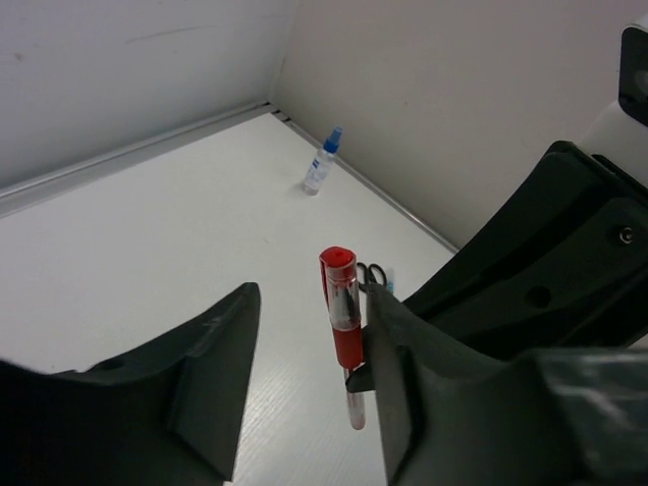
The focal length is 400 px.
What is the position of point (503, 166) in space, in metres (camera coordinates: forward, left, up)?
(0.718, -0.326, 0.139)

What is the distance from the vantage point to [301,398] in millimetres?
446

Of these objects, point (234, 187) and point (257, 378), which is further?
point (234, 187)

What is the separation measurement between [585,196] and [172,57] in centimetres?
61.0

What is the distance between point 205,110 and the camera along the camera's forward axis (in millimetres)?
733

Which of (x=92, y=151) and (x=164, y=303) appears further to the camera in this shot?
(x=92, y=151)

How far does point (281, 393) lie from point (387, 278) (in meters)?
0.261

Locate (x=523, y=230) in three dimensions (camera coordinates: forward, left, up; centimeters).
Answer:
(15.0, -7.5, 0.5)

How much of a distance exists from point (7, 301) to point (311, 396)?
0.327 m

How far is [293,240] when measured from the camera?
59.8cm

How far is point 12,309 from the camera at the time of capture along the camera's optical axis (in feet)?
1.273

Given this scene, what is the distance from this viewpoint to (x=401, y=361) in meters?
0.079

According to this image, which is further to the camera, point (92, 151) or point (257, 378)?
point (92, 151)

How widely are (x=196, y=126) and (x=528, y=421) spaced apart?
74.8 centimetres

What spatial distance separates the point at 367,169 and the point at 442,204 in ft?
0.579

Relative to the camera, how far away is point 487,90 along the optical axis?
667 mm

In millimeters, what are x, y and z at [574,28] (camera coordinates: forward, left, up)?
(569, -361, 310)

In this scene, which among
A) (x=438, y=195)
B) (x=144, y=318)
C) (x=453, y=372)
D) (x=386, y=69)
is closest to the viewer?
(x=453, y=372)

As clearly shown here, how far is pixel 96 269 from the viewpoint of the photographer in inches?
17.63

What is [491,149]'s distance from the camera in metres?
0.713

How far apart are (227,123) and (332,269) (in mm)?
693

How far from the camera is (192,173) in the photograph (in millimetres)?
604

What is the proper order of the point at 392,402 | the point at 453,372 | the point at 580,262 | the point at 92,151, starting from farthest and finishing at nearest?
the point at 92,151 → the point at 580,262 → the point at 392,402 → the point at 453,372
